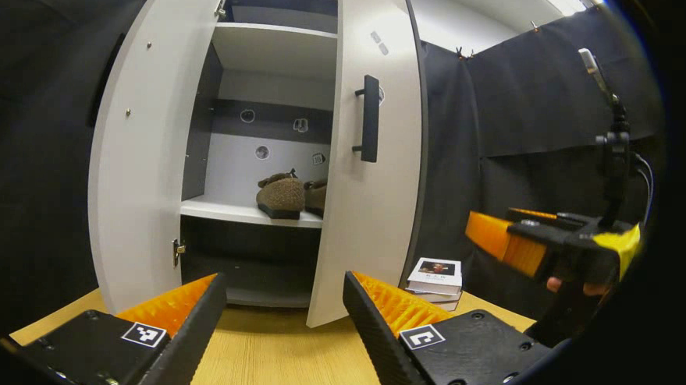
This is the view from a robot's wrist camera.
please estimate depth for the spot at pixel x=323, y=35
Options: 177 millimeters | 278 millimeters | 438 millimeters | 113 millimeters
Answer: 438 millimeters
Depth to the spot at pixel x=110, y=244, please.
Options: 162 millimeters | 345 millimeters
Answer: 162 millimeters
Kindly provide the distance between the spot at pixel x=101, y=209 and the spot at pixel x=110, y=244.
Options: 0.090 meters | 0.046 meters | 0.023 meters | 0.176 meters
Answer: 0.046 meters
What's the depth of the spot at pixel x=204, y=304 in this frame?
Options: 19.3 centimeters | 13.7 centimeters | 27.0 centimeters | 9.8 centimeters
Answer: 9.8 centimeters
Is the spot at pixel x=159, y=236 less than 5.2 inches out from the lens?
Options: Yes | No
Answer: No
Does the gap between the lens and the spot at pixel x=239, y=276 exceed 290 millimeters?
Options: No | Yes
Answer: Yes
